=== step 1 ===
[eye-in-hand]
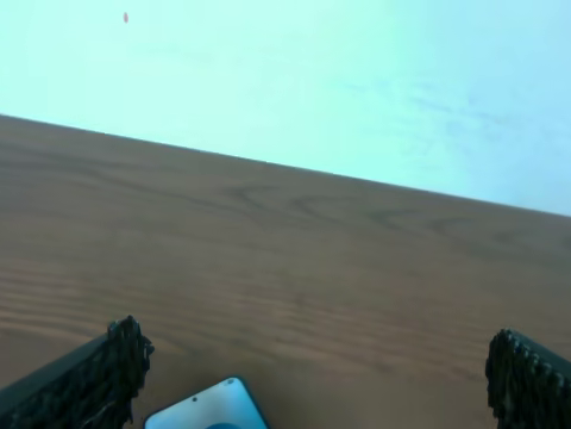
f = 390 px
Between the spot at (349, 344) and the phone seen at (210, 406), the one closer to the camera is the phone seen at (210, 406).
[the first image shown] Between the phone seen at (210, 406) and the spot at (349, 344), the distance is 14 centimeters.
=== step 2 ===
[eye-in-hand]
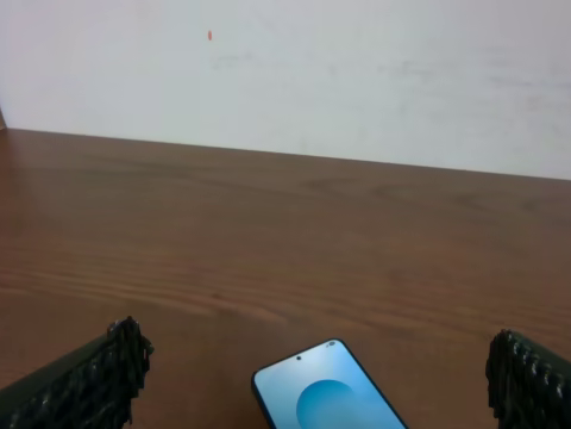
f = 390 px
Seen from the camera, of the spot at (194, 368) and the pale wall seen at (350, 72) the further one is the pale wall seen at (350, 72).
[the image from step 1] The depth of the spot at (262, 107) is 56 centimeters.
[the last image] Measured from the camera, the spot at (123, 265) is 38 centimeters away.
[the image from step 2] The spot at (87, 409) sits 8 centimeters from the camera.
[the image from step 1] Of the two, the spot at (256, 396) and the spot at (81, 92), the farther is the spot at (81, 92).
